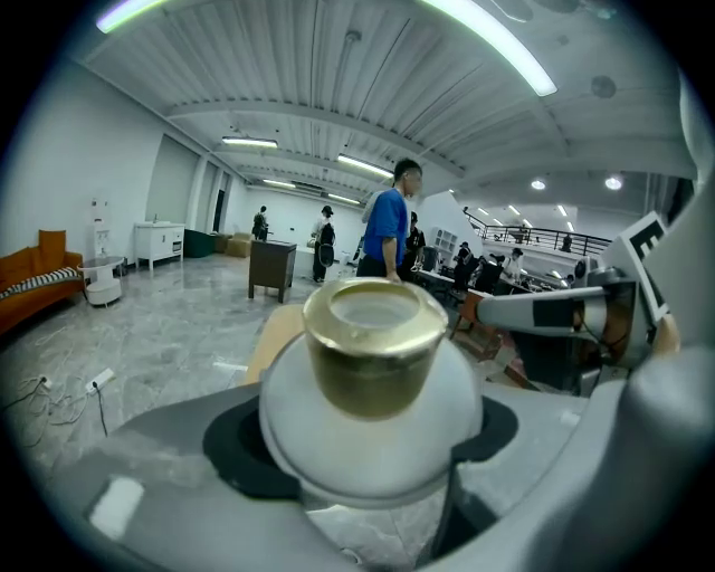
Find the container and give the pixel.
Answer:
(368, 431)

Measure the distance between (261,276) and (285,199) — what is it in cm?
440.3

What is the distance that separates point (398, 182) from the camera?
1.151 meters

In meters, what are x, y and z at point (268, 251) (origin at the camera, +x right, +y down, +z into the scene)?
(-1.086, -0.443, 1.815)

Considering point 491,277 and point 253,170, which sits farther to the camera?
point 253,170

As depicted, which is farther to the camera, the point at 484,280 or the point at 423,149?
the point at 484,280

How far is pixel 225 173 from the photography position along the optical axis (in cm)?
377.5

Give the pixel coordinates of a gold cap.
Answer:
(372, 342)

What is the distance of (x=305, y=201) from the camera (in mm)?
5112

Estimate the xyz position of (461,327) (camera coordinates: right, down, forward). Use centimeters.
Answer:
(145.1, 55.4, 219.2)

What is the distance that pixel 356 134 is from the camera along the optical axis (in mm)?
2233

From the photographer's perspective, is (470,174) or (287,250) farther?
(470,174)

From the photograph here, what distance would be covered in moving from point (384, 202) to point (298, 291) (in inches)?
81.17

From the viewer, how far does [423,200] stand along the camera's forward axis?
12.451 ft

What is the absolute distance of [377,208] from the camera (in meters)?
1.091

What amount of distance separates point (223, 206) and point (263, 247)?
4.685 meters

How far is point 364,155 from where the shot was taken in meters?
2.880

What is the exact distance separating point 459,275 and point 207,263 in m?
5.098

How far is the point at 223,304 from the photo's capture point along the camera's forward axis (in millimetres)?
1618
